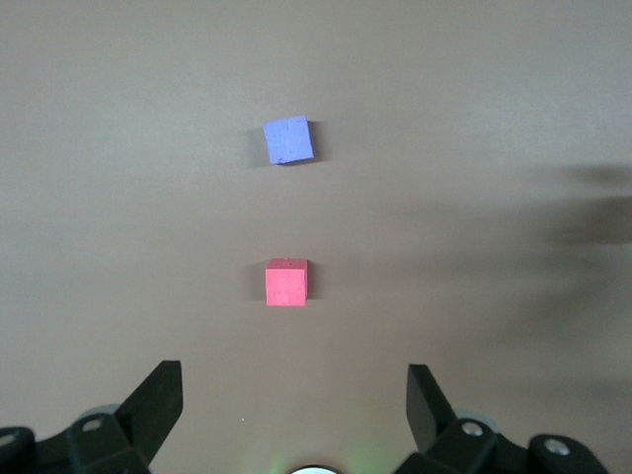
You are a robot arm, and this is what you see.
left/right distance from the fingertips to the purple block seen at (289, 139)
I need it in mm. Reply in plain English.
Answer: The side offset from the fingertips to the purple block seen at (289, 139) works out to 32 mm left.
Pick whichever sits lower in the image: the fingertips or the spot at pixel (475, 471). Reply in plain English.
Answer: In the image, the spot at pixel (475, 471) appears lower than the fingertips.
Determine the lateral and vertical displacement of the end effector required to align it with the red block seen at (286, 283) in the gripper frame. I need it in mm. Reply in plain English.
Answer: The alignment correction needed for the red block seen at (286, 283) in the gripper's frame is 40 mm left and 40 mm down.
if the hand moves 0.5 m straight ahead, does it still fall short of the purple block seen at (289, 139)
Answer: no
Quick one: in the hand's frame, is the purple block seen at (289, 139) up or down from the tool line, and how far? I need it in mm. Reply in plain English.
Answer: The up/down move of the end effector in its own frame that lines it up with the purple block seen at (289, 139) is 172 mm up.
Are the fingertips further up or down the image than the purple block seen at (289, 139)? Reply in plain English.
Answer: The fingertips are further down in the image.
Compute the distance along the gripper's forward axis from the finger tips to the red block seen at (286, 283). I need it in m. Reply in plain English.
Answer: The along-axis distance from the fingertips to the red block seen at (286, 283) works out to 0.42 m.
